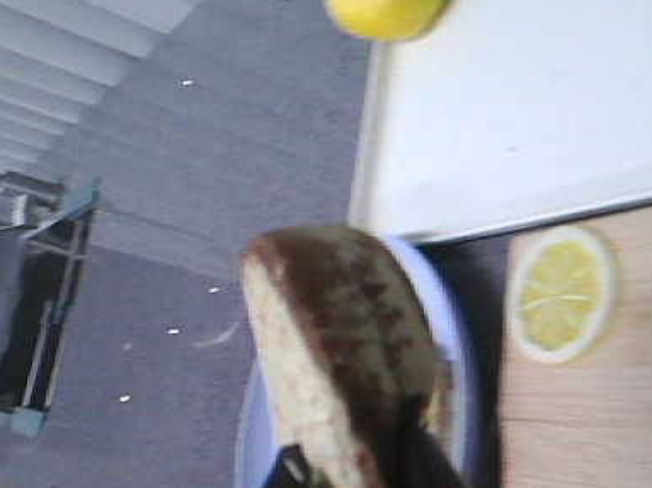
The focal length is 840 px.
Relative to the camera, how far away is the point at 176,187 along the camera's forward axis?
903 mm

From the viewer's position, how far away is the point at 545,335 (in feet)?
1.13

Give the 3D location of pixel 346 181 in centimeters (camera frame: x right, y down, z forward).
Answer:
(1.4, -4.3, 57.9)

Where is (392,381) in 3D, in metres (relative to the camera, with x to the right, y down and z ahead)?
(0.009, 0.018, 0.108)

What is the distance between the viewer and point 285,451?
10.8cm

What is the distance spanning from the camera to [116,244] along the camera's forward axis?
1056 mm

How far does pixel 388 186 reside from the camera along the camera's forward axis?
1.720ft

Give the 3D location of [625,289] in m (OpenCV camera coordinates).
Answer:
(0.115, 0.018, 0.320)

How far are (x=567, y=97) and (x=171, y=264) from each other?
1.748 ft

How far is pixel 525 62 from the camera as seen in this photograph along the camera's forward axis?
0.44 m

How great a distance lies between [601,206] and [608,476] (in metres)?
0.11

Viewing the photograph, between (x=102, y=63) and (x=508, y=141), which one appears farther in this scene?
(x=102, y=63)

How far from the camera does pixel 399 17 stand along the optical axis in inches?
19.98

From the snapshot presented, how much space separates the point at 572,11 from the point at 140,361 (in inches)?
22.95

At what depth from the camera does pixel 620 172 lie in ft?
1.18

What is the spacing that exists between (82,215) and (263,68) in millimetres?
591

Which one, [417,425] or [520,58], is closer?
[417,425]

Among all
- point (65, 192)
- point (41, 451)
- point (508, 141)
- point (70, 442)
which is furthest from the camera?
point (65, 192)

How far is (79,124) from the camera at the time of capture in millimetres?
1482

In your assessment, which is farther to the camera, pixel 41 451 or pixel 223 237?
pixel 41 451

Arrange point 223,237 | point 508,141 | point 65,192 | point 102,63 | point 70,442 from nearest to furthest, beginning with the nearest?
1. point 508,141
2. point 223,237
3. point 70,442
4. point 102,63
5. point 65,192

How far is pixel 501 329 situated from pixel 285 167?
1.035 feet

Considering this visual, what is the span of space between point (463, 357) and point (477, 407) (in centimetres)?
2.3
